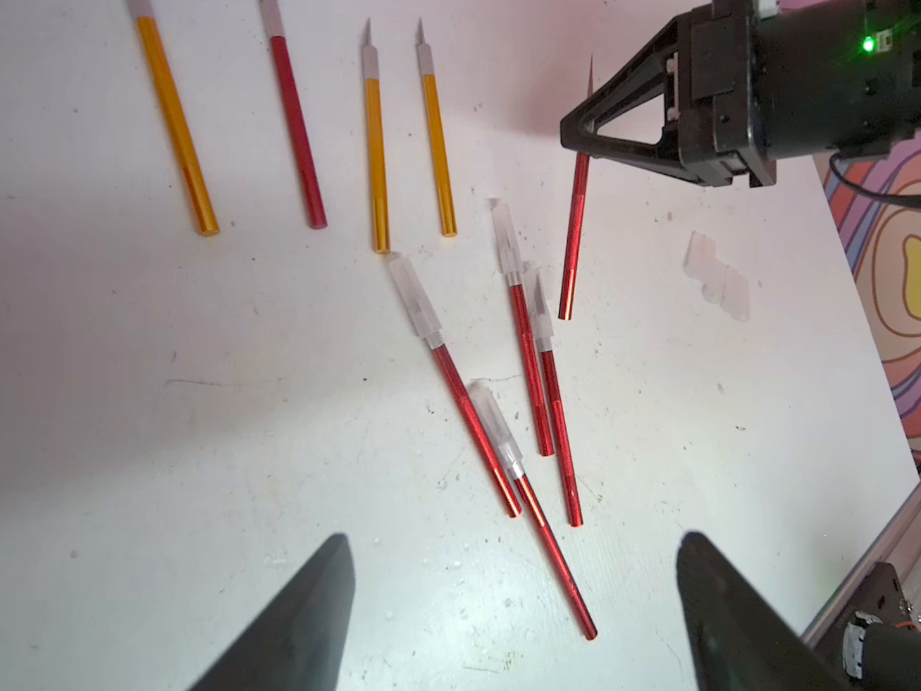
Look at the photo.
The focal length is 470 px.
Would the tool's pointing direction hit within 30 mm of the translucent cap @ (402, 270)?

No

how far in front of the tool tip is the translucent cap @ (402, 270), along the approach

15.9 cm

